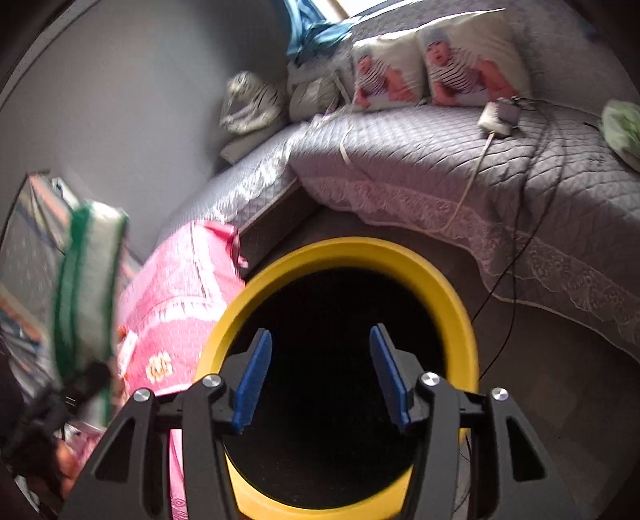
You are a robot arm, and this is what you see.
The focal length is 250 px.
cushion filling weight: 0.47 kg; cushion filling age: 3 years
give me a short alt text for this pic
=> gripper jaws in a living room with a sofa
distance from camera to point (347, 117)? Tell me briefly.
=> Approximately 98.3 centimeters.
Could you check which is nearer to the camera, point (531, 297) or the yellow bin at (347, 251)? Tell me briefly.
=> The yellow bin at (347, 251).
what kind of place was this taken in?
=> it looks like a living room in a home, with a grey floor.
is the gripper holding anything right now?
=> it's not clearly gripping anything, but its open jaws are over a round yellow-rimmed thing with a black middle.
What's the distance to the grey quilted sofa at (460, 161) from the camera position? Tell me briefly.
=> Its depth is about 39.7 centimeters.
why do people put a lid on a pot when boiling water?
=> a lid keeps the heat in, so the water boils faster.
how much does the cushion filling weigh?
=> the cushion filling weighs 0.47 kg.
